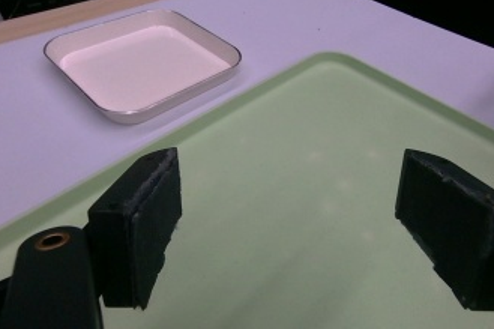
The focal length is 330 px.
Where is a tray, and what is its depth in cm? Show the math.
Position in the image: (144, 60)
Endpoints: (77, 85), (228, 42)
Size in pixels = √((228 − 77)² + (85 − 42)²) = 157 px
True size ≈ 15.5 cm
Distance from the camera = focal length × true size / size in pixels = 330 × 15.5 / 157 = 32.6 cm
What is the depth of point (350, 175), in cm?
25.9
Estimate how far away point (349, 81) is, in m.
0.35
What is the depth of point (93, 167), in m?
0.25
